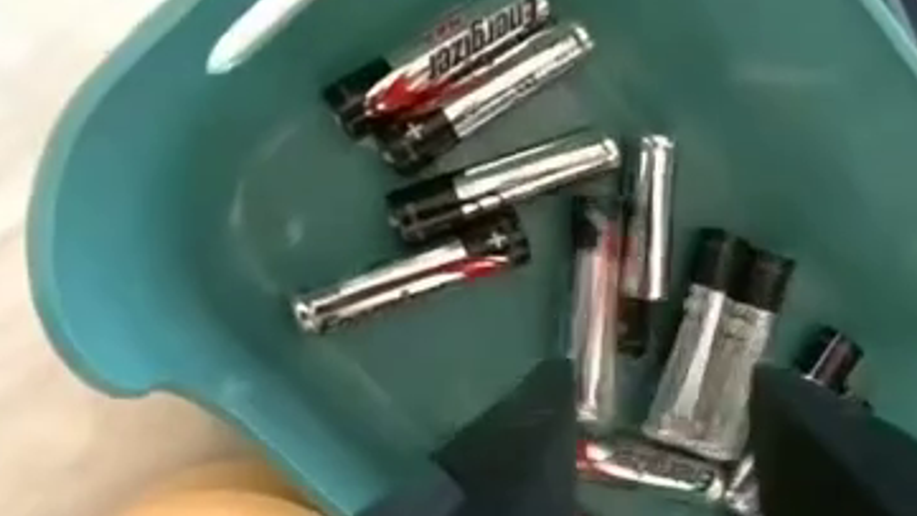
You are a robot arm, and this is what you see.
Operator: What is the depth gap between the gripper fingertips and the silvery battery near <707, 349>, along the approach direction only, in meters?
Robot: Approx. 0.047m.
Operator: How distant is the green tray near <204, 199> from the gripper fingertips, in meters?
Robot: Approx. 0.069m.
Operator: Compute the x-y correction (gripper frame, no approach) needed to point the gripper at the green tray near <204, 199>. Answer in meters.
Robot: Left 0.063m, up 0.022m.
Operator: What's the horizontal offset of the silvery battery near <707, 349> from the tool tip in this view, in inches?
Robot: Right 0.7in.
